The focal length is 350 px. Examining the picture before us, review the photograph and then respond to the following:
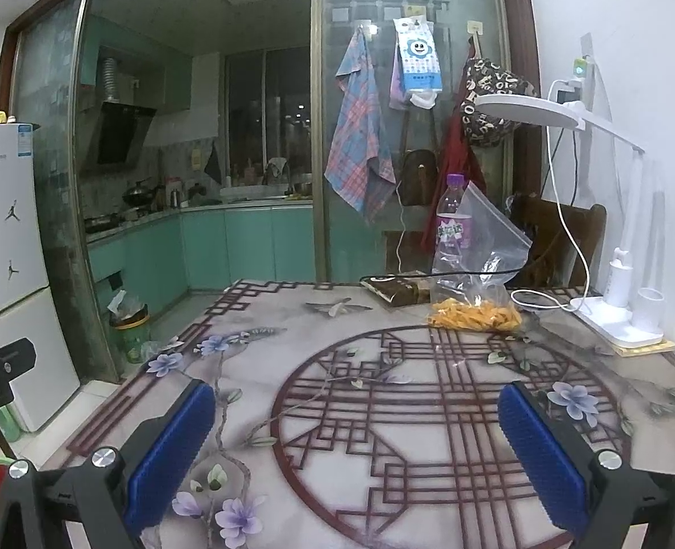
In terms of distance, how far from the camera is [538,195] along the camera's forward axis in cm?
104.5

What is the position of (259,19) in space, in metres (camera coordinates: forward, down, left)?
(2.281, -2.097, 0.666)

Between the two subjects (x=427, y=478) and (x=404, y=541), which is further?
(x=427, y=478)

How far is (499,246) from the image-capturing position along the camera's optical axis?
1.995ft

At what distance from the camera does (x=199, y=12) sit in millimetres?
1940

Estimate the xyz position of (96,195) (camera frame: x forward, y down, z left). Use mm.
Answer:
(2242, -631, 1901)

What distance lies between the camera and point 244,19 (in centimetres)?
224.0

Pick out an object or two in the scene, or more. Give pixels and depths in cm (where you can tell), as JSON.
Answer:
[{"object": "clear plastic bag", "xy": [476, 297]}, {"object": "white desk lamp", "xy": [618, 285], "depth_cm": 52.6}, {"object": "plastic bottle", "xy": [450, 228], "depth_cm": 58.5}]

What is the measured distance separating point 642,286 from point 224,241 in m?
2.782

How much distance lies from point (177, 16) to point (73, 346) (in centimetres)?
237.8

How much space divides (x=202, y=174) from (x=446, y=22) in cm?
275.9

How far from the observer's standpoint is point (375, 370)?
460mm

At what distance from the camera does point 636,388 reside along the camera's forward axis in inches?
13.34

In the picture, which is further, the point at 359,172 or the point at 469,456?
the point at 359,172

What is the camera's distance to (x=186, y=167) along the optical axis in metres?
3.144

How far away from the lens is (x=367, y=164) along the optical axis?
3.587 feet

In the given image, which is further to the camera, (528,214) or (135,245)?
(135,245)

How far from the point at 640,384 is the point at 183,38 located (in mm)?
3483
